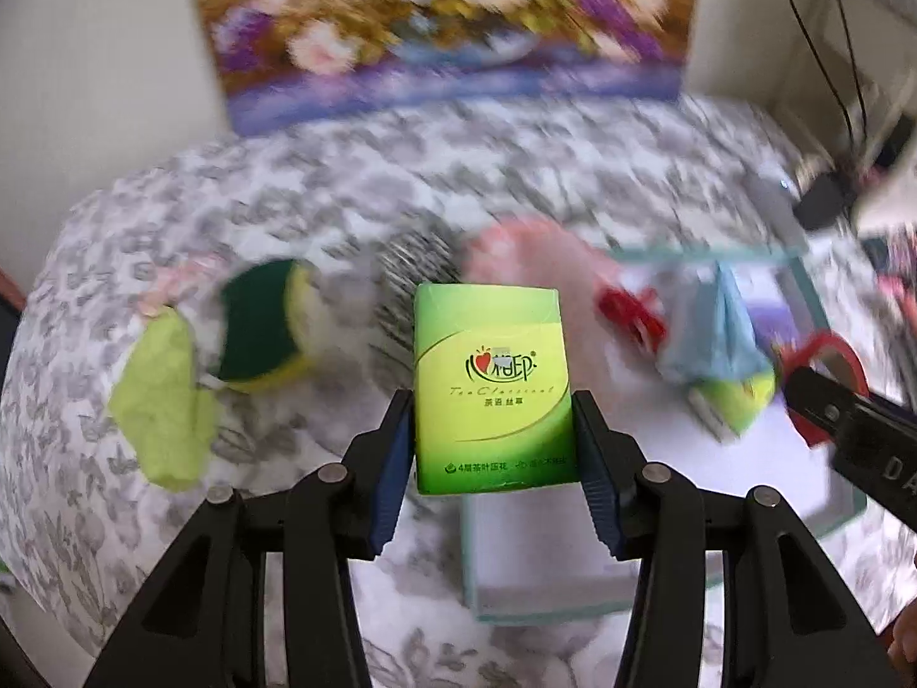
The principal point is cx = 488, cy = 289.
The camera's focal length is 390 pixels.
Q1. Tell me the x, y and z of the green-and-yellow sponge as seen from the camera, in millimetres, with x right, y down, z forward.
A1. [-157, 23, 237]

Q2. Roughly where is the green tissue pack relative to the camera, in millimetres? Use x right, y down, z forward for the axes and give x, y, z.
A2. [1, 24, 107]

